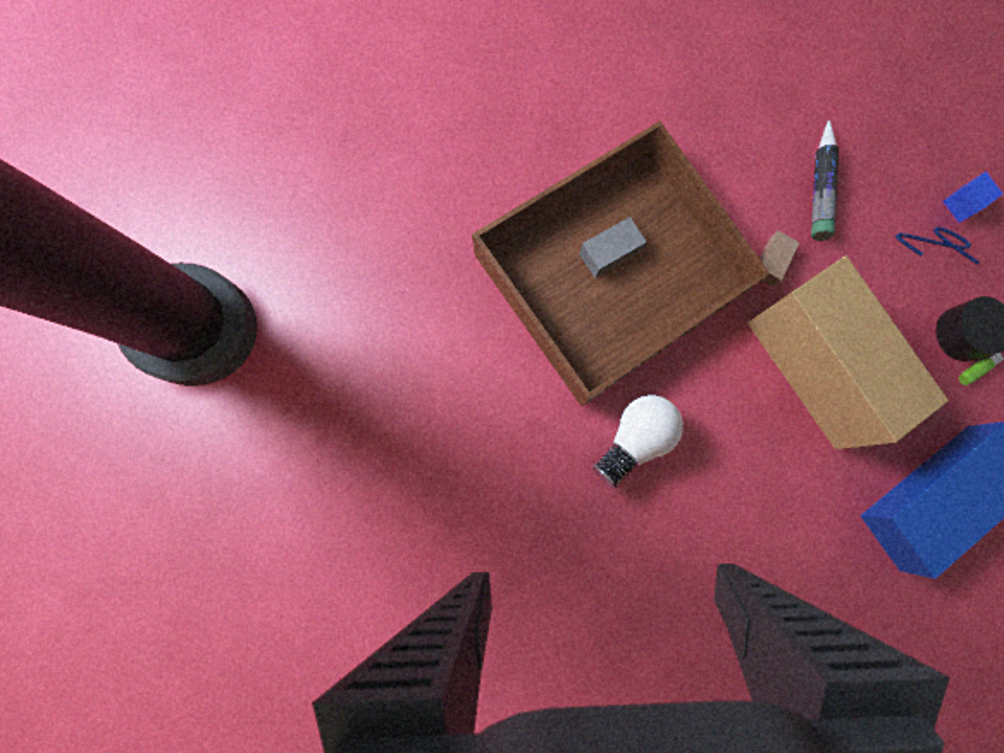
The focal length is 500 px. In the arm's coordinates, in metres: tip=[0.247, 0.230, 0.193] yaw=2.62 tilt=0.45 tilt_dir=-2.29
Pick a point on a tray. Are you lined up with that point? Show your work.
Tray: pixel (632, 290)
Spot straight below the gripper: (539, 519)
Offset right in the image ≈ 0.084 m
Offset up in the image ≈ 0.190 m
Image right, in the arm's axes = (cos(yaw), sin(yaw)) = (cos(2.62), sin(2.62)) = (-0.867, 0.498)
Image up, in the arm's axes = (-sin(yaw), cos(yaw)) = (-0.498, -0.867)
Move = offset right × image right + offset up × image up = 0.084 × (-0.867, 0.498) + 0.190 × (-0.498, -0.867) = (-0.167, -0.123) m
New position = tip + move = (0.247, 0.230) + (-0.167, -0.123) = (0.080, 0.107) m
Distance to move = √((-0.167)² + (-0.123)²) = 0.207 m
Lined up (within 0.02 m)? 0.207 ≥ 0.02, so no
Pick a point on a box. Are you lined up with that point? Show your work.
Box: pixel (848, 360)
Spot straight below the gripper: (539, 519)
Offset right in the image ≈ 0.226 m
Offset up in the image ≈ 0.112 m
Image right, in the arm's axes = (cos(yaw), sin(yaw)) = (cos(2.62), sin(2.62)) = (-0.867, 0.498)
Image up, in the arm's axes = (-sin(yaw), cos(yaw)) = (-0.498, -0.867)
Move = offset right × image right + offset up × image up = 0.226 × (-0.867, 0.498) + 0.112 × (-0.498, -0.867) = (-0.252, 0.015) m
New position = tip + move = (0.247, 0.230) + (-0.252, 0.015) = (-0.005, 0.245) m
Distance to move = √((-0.252)² + 0.015²) = 0.252 m
Lined up (within 0.02 m)? 0.252 ≥ 0.02, so no
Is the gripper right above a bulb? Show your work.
Bulb: pixel (641, 438)
Spot straight below the gripper: (539, 519)
Offset right in the image ≈ 0.075 m
Offset up in the image ≈ 0.059 m
Image right, in the arm's axes = (cos(yaw), sin(yaw)) = (cos(2.62), sin(2.62)) = (-0.867, 0.498)
Image up, in the arm's axes = (-sin(yaw), cos(yaw)) = (-0.498, -0.867)
Move = offset right × image right + offset up × image up = 0.075 × (-0.867, 0.498) + 0.059 × (-0.498, -0.867) = (-0.094, -0.014) m
New position = tip + move = (0.247, 0.230) + (-0.094, -0.014) = (0.153, 0.216) m
Distance to move = √((-0.094)² + (-0.014)²) = 0.095 m
Lined up (within 0.02 m)? 0.095 ≥ 0.02, so no
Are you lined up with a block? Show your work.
Block: pixel (612, 247)
Spot straight below the gripper: (539, 519)
Offset right in the image ≈ 0.063 m
Offset up in the image ≈ 0.219 m
Image right, in the arm's axes = (cos(yaw), sin(yaw)) = (cos(2.62), sin(2.62)) = (-0.867, 0.498)
Image up, in the arm's axes = (-sin(yaw), cos(yaw)) = (-0.498, -0.867)
Move = offset right × image right + offset up × image up = 0.063 × (-0.867, 0.498) + 0.219 × (-0.498, -0.867) = (-0.164, -0.158) m
New position = tip + move = (0.247, 0.230) + (-0.164, -0.158) = (0.083, 0.072) m
Distance to move = √((-0.164)² + (-0.158)²) = 0.228 m
Lined up (within 0.02 m)? 0.228 ≥ 0.02, so no
